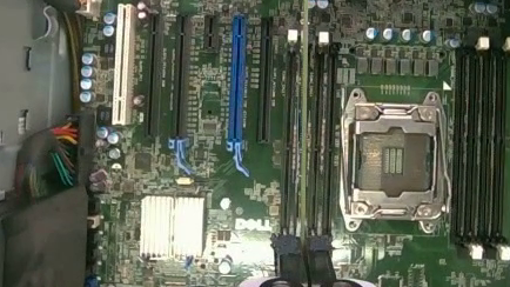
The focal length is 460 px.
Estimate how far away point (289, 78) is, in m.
0.340
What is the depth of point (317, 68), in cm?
34.0
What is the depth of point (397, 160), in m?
0.336
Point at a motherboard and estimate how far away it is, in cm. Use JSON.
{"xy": [270, 99], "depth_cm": 33.9}
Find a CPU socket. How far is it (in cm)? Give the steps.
Location: (393, 173)
Edges: (395, 104), (395, 219)
Size in pixels = 219 - 104 = 115 px
Physical size ≈ 8.3 cm
Depth = focal length * physical size / size in pixels = 460 * 8.3 / 115 = 33.2 cm
